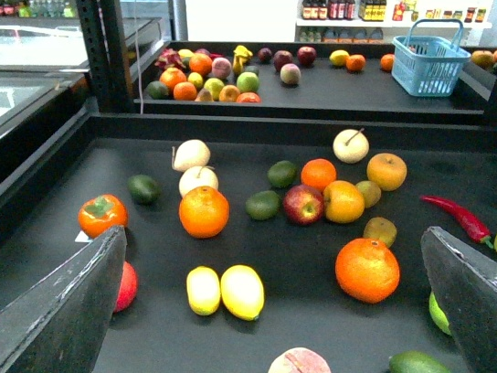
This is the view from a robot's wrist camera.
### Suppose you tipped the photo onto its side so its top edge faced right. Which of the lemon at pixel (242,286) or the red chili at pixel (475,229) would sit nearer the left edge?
the lemon

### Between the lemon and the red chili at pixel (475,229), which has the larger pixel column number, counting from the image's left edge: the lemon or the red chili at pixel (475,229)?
the red chili

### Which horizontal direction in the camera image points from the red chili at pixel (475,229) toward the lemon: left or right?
left

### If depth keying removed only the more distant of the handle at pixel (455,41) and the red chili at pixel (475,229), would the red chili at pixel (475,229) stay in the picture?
yes

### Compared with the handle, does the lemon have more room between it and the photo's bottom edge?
no

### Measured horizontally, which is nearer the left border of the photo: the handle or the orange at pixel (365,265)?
the orange

